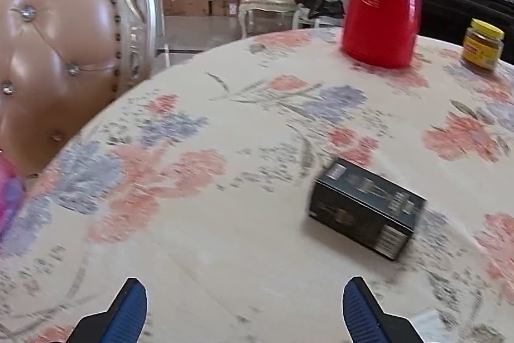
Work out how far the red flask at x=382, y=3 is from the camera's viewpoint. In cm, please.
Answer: About 46.5 centimetres.
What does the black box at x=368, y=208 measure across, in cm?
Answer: About 5.4 centimetres.
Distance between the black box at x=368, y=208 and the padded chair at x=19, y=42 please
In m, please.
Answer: About 0.547 metres.
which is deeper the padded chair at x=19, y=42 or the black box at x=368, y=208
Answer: The padded chair.
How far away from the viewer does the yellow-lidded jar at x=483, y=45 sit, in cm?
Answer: About 53.9 centimetres.
